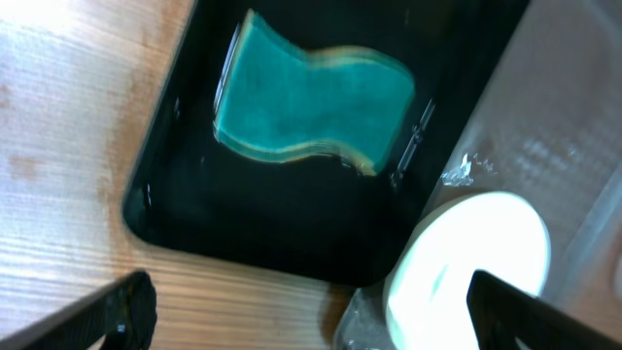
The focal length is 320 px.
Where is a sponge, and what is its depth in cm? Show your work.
Position in the image: (314, 102)
Endpoints: (224, 75), (397, 132)
Apparent size = sqrt((397 - 224)^2 + (132 - 75)^2) = 182 px
Actual size ≈ 11.7 cm
Depth = focal length * actual size / apparent size = 320 * 11.7 / 182 = 20.6 cm
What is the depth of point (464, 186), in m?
0.288
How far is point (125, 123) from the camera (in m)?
0.185
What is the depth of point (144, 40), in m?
0.177
